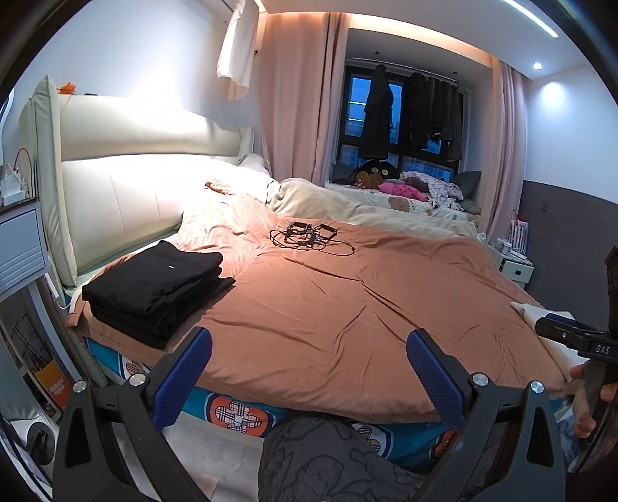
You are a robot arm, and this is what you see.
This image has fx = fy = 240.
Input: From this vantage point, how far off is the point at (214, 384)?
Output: About 366 mm
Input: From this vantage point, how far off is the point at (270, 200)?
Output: About 1392 mm
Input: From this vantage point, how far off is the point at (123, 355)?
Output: About 410 mm
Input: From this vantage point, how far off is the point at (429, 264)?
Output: About 1014 mm
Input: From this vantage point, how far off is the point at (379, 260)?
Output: About 1002 mm
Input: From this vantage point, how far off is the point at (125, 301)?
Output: About 340 mm
